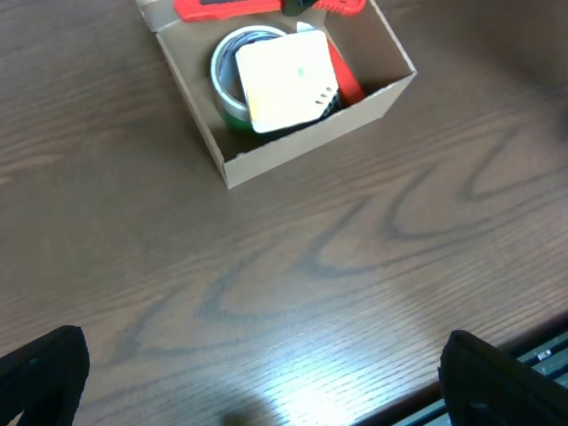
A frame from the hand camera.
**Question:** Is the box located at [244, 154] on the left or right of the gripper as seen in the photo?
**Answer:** left

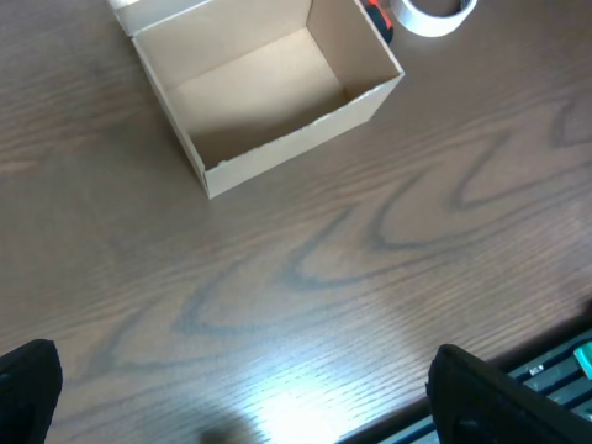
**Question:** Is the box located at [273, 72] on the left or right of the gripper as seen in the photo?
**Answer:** right

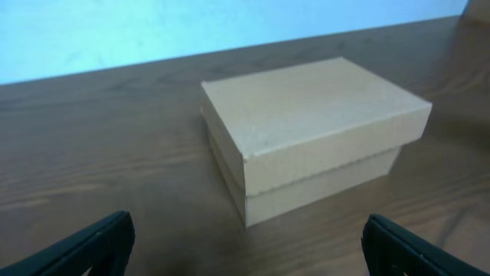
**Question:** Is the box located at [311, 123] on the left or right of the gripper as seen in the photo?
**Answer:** right

